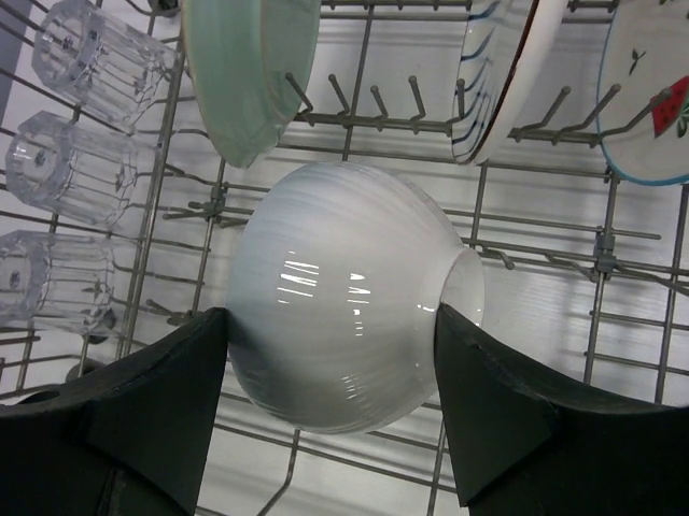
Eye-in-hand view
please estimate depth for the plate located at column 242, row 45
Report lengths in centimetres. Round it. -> 20cm.
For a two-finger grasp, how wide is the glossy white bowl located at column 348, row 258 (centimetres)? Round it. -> 8cm.
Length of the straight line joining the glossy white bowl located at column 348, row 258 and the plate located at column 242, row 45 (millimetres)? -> 130mm.
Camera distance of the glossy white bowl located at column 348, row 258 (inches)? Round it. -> 5in.
